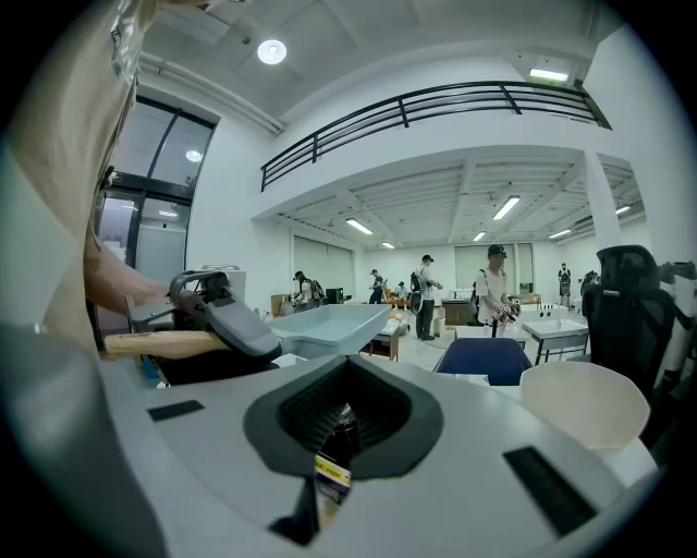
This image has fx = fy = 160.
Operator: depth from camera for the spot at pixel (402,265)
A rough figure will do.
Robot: 572 cm, roughly.
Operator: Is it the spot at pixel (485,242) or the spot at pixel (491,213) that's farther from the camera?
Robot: I think the spot at pixel (485,242).
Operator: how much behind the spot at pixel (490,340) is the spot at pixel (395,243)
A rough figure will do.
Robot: My estimate is 504 cm.
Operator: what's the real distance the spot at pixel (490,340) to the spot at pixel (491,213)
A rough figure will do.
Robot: approx 422 cm
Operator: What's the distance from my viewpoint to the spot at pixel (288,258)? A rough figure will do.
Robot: About 387 cm from the camera.
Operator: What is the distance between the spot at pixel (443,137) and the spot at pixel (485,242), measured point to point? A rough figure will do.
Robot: Roughly 479 cm in a straight line.
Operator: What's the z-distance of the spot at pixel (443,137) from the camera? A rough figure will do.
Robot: That's 129 cm.
